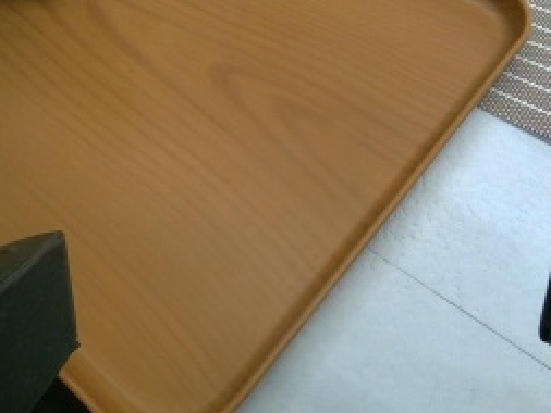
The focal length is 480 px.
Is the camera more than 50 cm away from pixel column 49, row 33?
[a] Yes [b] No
b
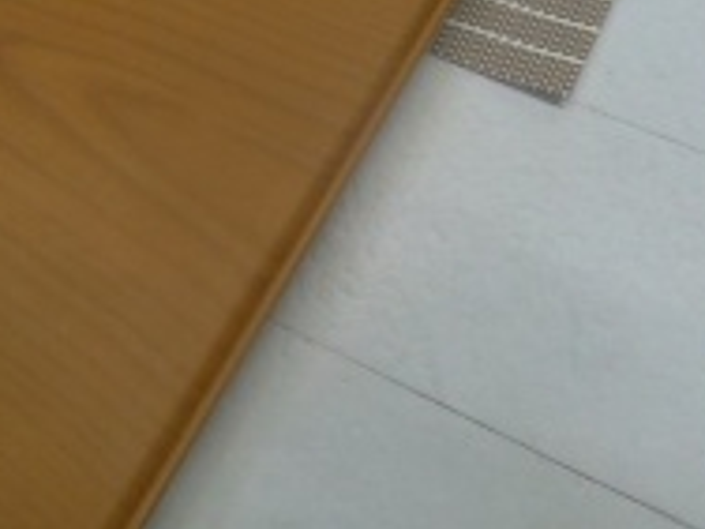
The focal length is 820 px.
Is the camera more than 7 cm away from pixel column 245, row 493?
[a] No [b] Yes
b
